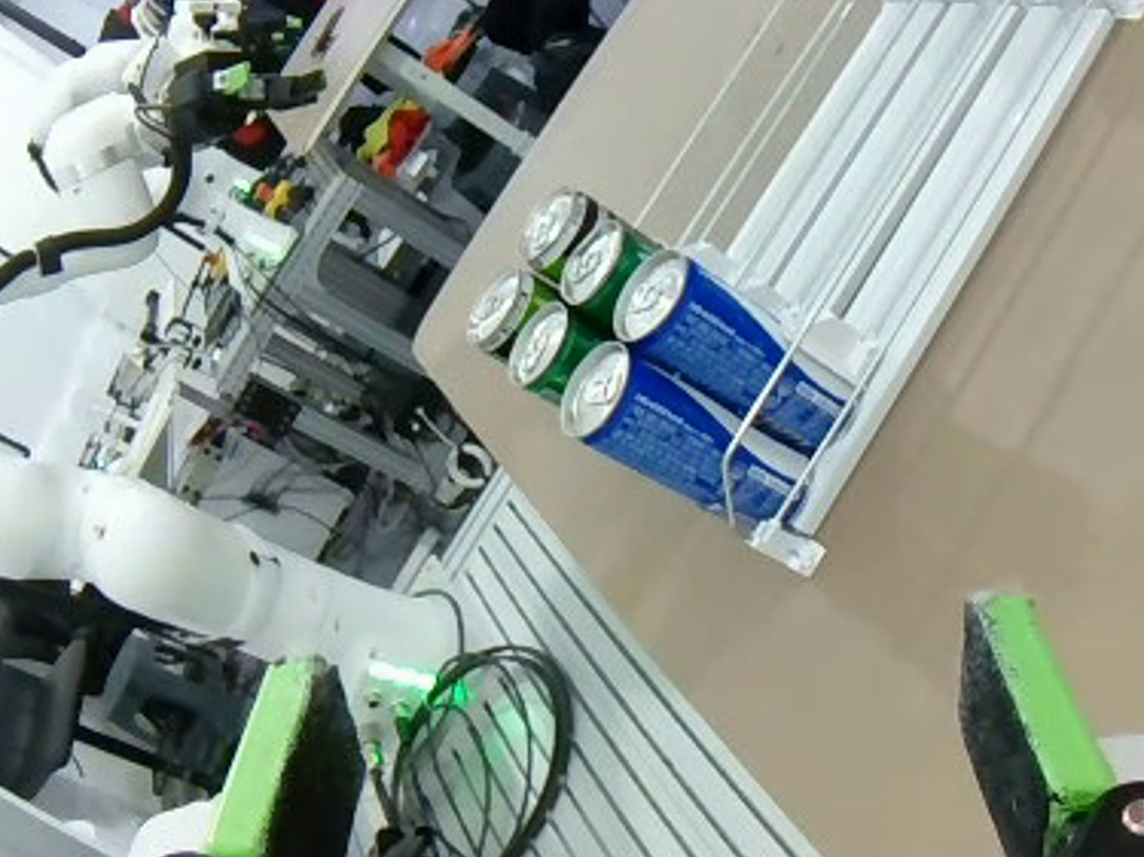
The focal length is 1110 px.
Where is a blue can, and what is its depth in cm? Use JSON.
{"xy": [623, 407], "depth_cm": 51.9}
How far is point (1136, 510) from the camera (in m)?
0.459
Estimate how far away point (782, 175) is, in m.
0.746
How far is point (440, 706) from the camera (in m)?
1.104
